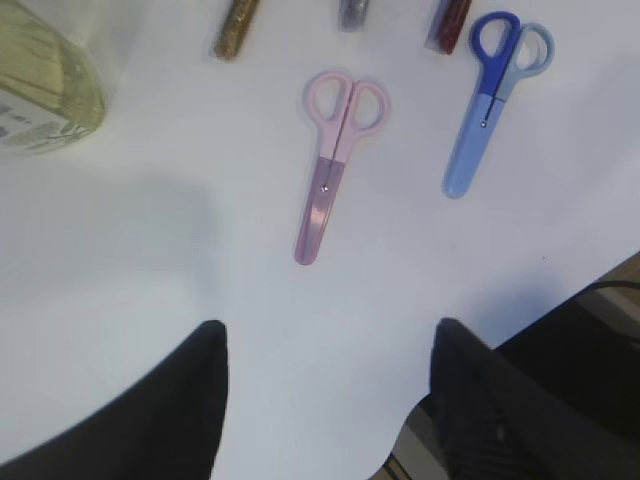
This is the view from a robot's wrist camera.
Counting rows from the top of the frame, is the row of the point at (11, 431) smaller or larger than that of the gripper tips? Larger.
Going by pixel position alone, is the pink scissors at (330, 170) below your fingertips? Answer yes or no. No.
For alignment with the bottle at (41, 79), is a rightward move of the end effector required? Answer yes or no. No.
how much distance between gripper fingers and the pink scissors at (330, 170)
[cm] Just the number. 20
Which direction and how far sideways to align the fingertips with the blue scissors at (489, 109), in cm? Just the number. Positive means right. +10
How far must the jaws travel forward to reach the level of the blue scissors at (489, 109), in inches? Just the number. 9
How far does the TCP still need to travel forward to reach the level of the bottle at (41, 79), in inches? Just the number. 5
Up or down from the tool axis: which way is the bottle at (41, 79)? up
